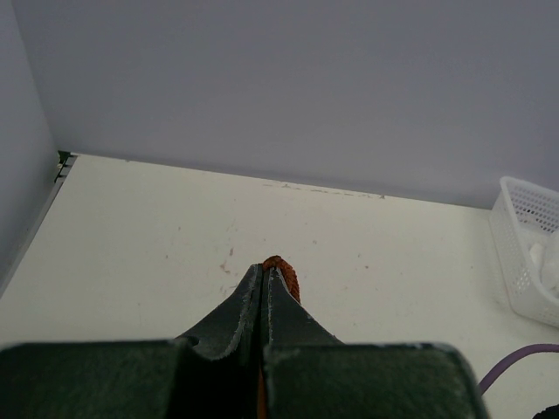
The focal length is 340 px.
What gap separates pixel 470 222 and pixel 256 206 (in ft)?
1.702

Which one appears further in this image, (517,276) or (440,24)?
(517,276)

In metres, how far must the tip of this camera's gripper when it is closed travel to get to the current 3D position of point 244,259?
0.452

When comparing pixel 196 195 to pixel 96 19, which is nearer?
pixel 96 19

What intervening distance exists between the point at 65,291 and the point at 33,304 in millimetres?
39

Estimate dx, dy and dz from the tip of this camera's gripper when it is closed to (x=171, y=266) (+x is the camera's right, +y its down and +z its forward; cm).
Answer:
(-17.5, 6.4, 40.2)

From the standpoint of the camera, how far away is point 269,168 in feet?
2.420

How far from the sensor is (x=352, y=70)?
1.931 ft

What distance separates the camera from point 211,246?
593mm

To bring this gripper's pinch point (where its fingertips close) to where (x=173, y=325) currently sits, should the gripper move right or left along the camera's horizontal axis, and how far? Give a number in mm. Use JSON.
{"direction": "left", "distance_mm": 152}

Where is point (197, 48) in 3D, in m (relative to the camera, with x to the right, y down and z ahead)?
(-0.140, -0.264, 0.543)

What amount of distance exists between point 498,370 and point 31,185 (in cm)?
85.7

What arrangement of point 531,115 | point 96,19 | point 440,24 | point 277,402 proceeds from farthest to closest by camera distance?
point 531,115
point 440,24
point 96,19
point 277,402

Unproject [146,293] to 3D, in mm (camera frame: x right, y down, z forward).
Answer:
(-209, 122, 509)

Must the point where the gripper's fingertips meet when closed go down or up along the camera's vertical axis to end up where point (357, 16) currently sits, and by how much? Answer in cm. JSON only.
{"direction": "up", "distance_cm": 33.0}

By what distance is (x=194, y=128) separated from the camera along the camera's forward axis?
25.66 inches

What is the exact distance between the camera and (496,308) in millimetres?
651

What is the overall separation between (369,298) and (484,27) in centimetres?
49.1

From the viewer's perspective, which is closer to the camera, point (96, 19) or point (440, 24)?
point (96, 19)

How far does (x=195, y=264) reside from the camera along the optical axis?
22.14 inches

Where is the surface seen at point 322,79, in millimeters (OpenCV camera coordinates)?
(66, -233, 597)

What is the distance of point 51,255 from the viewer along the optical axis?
514mm

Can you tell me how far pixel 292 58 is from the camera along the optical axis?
0.567m

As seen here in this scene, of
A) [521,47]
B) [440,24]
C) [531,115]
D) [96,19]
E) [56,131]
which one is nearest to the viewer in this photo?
[96,19]

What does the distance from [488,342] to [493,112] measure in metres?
0.440

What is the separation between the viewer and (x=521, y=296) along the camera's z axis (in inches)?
24.42

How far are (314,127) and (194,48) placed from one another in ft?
0.848
